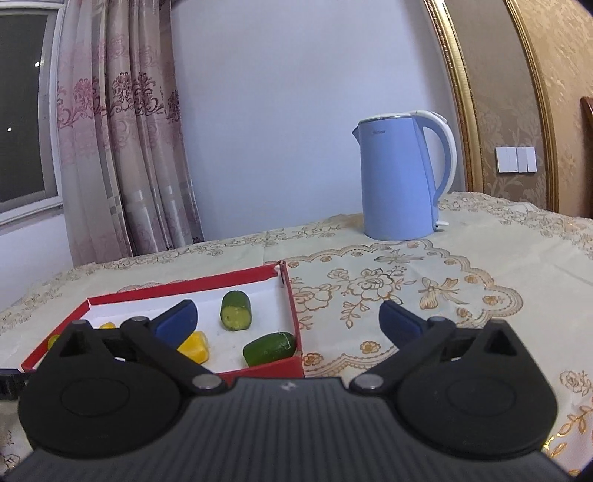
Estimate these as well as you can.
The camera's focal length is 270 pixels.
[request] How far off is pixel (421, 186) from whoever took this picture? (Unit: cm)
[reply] 45.5 centimeters
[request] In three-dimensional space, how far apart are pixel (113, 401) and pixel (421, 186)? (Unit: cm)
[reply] 51.4 centimeters
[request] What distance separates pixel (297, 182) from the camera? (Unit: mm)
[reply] 1195 millimeters
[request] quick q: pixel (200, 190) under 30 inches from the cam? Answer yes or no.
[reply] No
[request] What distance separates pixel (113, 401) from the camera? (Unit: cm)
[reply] 4.3 centimeters
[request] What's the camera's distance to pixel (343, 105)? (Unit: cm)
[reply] 101.7 centimeters
